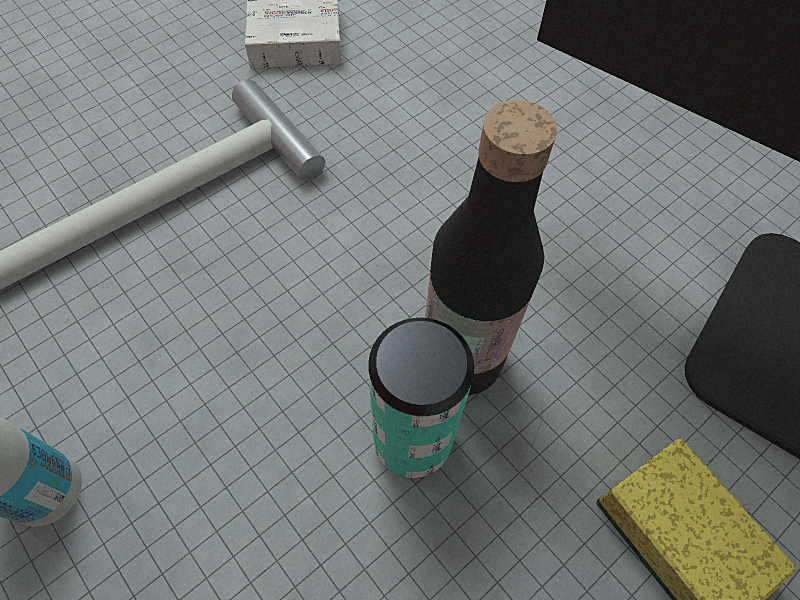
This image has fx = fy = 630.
In this image, the box seen at column 292, row 33 is behind the can seen at column 418, row 394 by roughly 28.2 cm.
Of the pair the hammer seen at column 169, row 184 and the point at column 716, row 490, the one farther out is the hammer seen at column 169, row 184.
distance from the hammer seen at column 169, row 184 to the box seen at column 292, row 33 is roughly 19.4 cm
The 3D distance between the bottle seen at column 494, row 239 and the point at column 795, row 269 comes to 32.4 cm.
